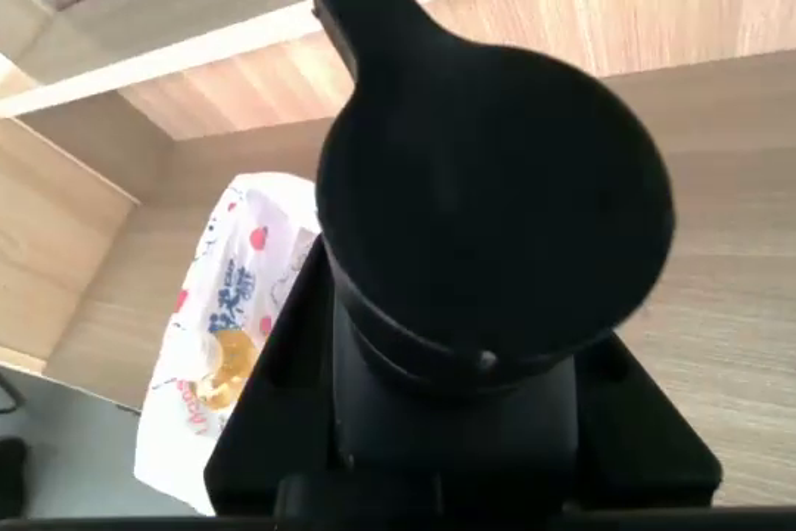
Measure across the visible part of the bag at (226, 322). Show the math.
Physical span ≈ 34.7 cm
Endpoints: (163, 491), (282, 174)
Apparent span = √((282 - 163)² + (491 - 174)²) = 339 px
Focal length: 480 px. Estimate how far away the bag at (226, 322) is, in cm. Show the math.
Distance from the camera = focal length · physical span / apparent span = 480 · 34.7 / 339 = 49.1 cm
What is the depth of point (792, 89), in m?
0.41
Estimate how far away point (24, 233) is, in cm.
72.6
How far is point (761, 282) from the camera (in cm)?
37.3
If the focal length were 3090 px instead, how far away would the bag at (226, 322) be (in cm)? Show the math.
Distance from the camera = focal length · physical span / apparent span = 3090 · 34.7 / 339 = 316.3 cm
